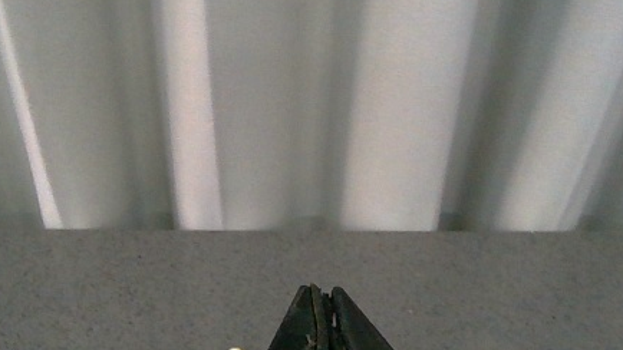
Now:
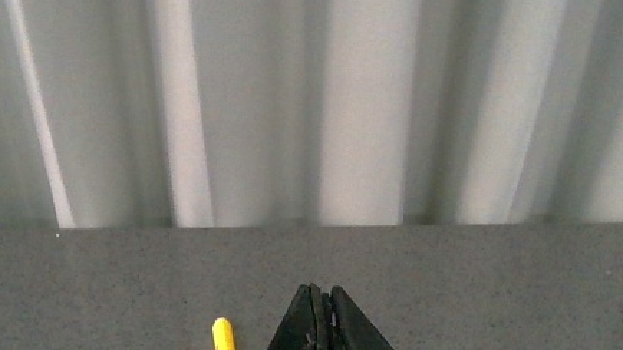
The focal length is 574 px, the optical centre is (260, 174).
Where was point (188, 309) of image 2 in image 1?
[195, 333]
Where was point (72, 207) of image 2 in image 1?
[59, 204]
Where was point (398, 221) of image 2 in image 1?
[433, 226]
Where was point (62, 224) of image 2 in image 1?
[48, 224]
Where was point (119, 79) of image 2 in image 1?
[115, 58]
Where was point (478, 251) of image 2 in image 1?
[527, 265]
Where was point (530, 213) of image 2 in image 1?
[583, 219]
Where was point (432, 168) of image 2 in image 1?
[472, 166]
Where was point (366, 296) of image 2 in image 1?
[403, 319]
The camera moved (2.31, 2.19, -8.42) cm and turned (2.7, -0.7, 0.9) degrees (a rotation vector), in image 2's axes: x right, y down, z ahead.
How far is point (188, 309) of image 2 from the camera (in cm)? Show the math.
In image 1: (195, 333)
Lens distortion: small
With the camera's turn undone = (195, 333) rotated by (-2.7, 0.7, -0.9) degrees = (204, 363)
Disparity in y = 363 - 309 = 54 px
Pixels from centre = 363 - 174 = 189 px
Depth = (focal length * move down - pixels from centre * move ahead) / disparity = (574 * 2.19 - 189 * (-8.42)) / 54 = (1257.06 - (-1591.38)) / 54 = 2848.44 / 54 = 52.7 cm
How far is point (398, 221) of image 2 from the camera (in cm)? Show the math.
In image 1: (433, 226)
Lens distortion: small
With the camera's turn undone = (433, 226) rotated by (-2.7, 0.7, -0.9) degrees = (443, 251)
Disparity in x = 443 - 398 = 45 px
Pixels from centre = 443 - 260 = 183 px
Depth = (focal length * move right - pixels from centre * move ahead) / disparity = (574 * 2.31 - 183 * (-8.42)) / 45 = (1325.94 - (-1540.86)) / 45 = 2866.8 / 45 = 63.7 cm
